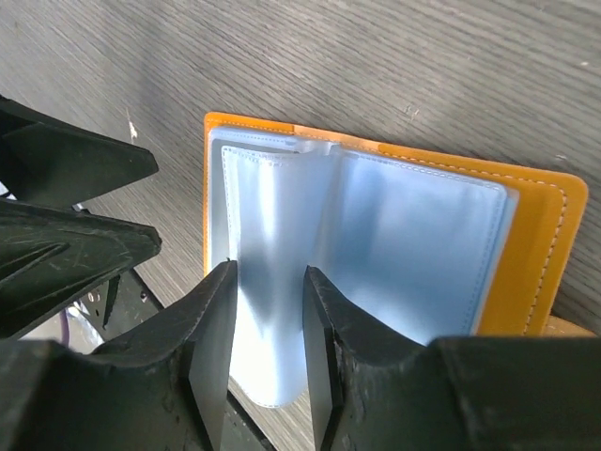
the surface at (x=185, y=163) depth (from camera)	22 centimeters
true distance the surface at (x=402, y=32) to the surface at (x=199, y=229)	15 centimeters
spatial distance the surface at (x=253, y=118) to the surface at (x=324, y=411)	13 centimeters
